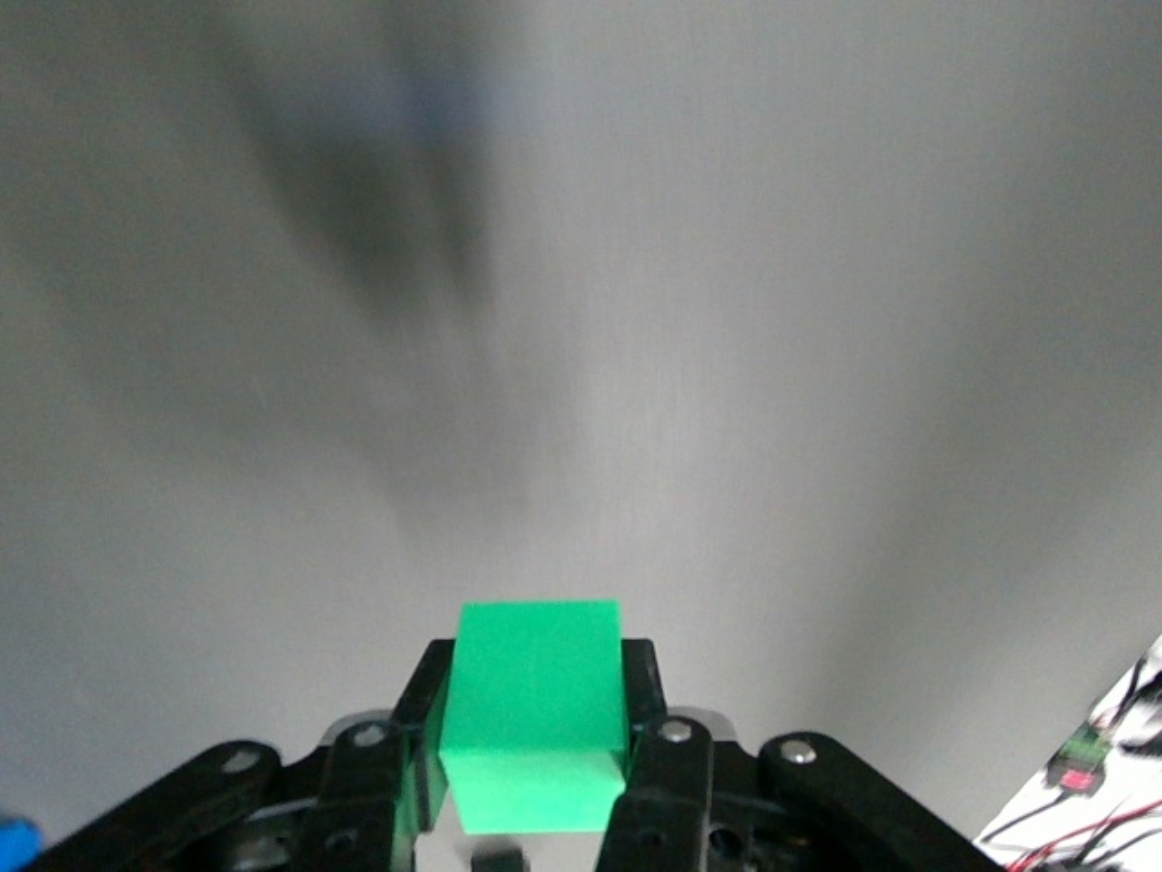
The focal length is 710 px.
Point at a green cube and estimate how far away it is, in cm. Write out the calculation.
Pixel: (536, 718)
Edges: (524, 603), (530, 833)
Apparent size = √((530 − 524)² + (833 − 603)²) = 230 px
True size ≈ 4.6 cm
Distance = focal length × true size ÷ apparent size = 710 × 4.6 ÷ 230 = 14.2 cm
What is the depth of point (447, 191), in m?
0.18
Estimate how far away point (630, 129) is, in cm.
17.2
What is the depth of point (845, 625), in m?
0.34
